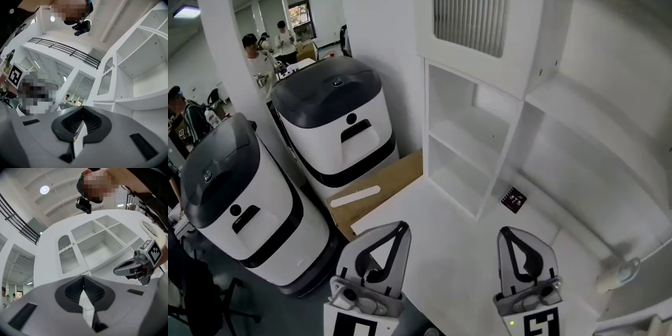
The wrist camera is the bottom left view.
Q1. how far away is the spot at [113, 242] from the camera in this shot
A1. 52cm

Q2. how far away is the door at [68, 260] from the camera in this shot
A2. 49cm

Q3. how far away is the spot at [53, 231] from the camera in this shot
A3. 143cm

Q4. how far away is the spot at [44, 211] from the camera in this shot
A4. 261cm

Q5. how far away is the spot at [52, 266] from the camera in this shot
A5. 81cm

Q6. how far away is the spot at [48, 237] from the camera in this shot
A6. 136cm

